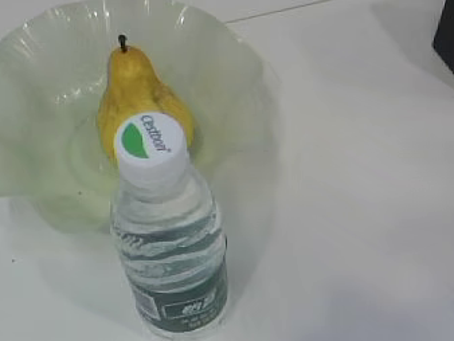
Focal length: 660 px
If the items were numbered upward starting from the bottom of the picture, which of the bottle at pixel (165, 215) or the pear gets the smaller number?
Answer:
the bottle
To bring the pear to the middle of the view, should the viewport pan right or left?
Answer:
left
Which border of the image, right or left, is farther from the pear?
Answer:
right
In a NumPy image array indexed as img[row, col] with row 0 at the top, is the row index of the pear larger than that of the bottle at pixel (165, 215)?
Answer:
no
